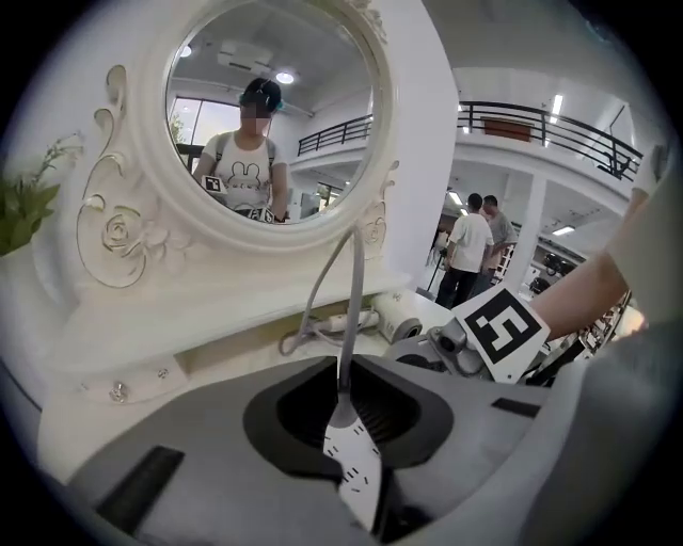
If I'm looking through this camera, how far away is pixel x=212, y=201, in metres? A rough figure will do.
0.18 m
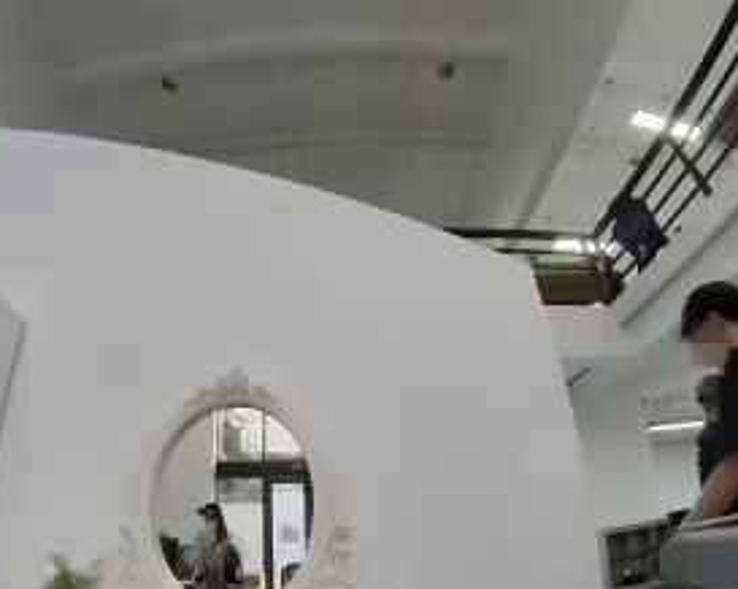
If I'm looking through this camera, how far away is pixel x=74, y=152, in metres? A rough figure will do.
1.83 m
